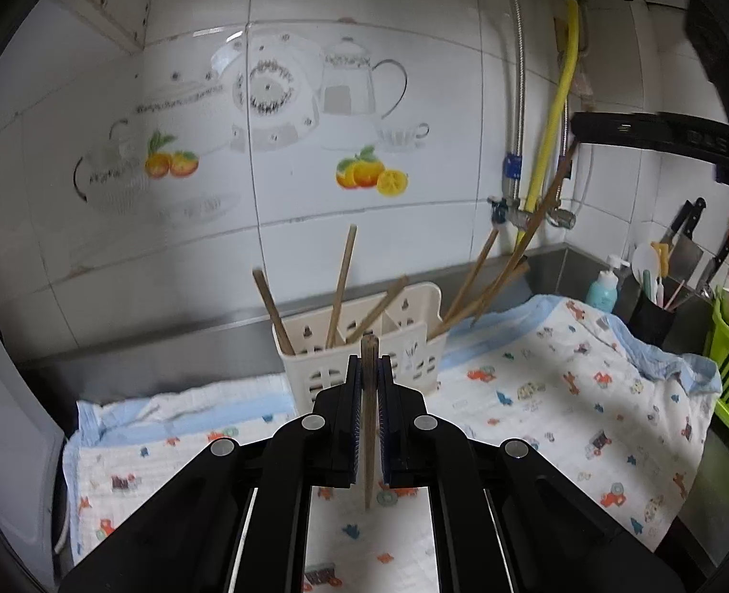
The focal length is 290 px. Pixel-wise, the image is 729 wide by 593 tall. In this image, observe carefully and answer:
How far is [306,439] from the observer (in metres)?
0.07

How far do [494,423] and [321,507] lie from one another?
9.20 inches

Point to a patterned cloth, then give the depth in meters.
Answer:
(558,387), 0.364 meters

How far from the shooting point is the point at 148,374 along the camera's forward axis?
0.32m

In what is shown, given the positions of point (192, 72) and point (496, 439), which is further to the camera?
point (496, 439)

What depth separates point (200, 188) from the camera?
27.4cm

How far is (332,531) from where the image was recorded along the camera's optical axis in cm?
22.4

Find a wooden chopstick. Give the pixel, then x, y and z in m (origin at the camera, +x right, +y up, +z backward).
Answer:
[368, 419], at (0.001, -0.050, -0.113)

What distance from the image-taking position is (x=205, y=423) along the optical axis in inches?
12.88

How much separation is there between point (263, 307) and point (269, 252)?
0.07 metres

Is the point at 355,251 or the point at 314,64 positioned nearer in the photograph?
the point at 314,64

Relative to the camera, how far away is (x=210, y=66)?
0.682 feet

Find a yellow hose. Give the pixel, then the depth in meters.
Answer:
[553,123], 0.338 meters

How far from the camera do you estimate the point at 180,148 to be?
24.2cm

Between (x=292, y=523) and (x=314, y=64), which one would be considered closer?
(x=292, y=523)

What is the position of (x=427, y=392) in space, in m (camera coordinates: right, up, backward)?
(0.085, -0.130, -0.380)

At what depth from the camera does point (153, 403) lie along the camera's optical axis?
314mm

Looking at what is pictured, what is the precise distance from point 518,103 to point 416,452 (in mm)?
466

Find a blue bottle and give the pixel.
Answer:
(602,286)

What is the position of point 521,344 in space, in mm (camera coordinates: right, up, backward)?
(272, -85, -455)

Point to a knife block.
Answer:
(652,319)

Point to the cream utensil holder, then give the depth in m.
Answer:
(335, 364), 0.273 m

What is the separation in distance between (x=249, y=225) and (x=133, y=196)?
151 millimetres
